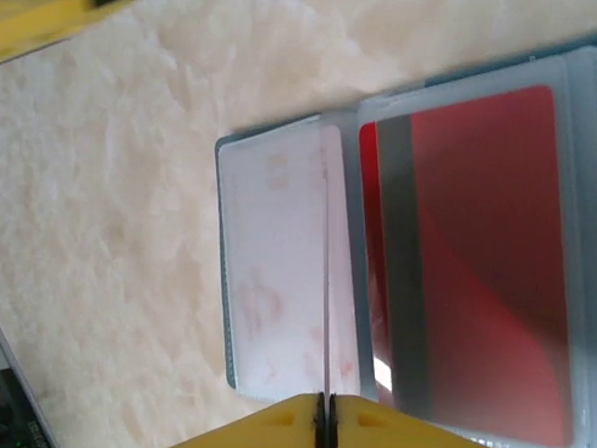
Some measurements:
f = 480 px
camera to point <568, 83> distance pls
106 millimetres or so.
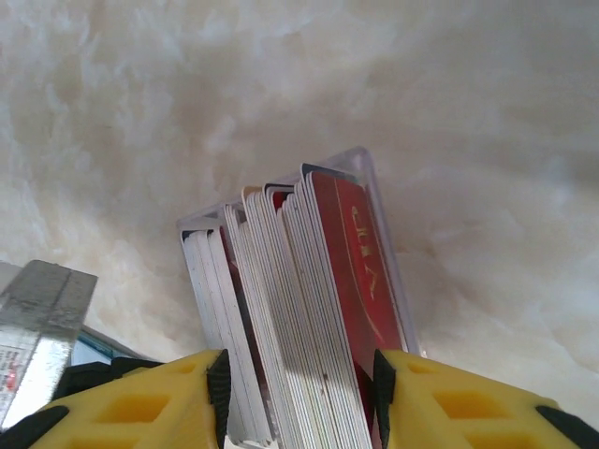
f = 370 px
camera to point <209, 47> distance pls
202 millimetres or so.
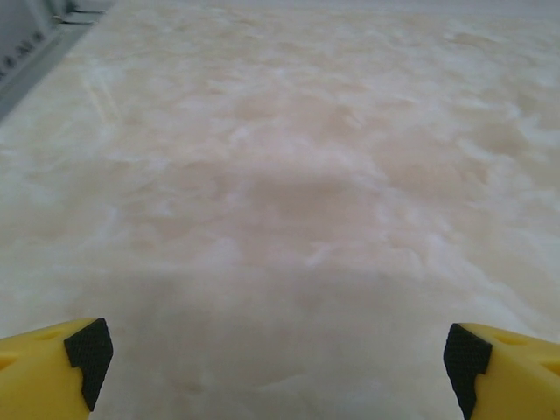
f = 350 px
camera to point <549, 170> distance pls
216 millimetres or so.
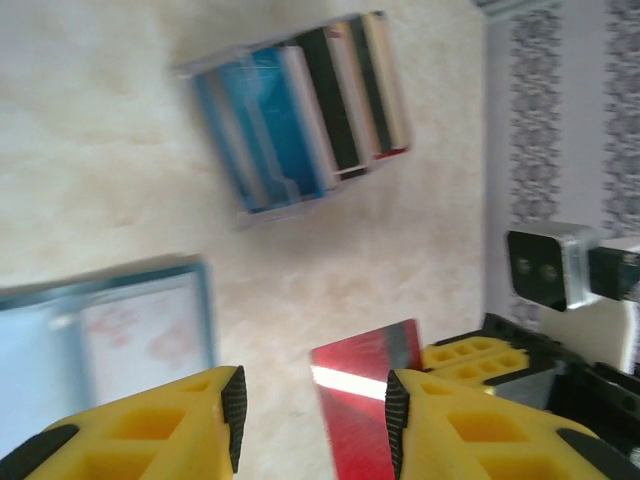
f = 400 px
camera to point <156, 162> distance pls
219 millimetres or so.
